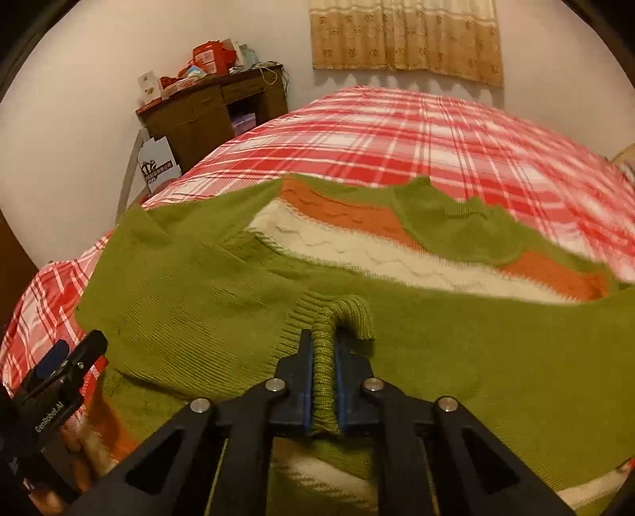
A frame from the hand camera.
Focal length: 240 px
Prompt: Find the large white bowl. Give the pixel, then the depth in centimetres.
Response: No large white bowl visible.

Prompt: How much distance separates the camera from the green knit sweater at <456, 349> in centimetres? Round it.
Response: 11 centimeters.

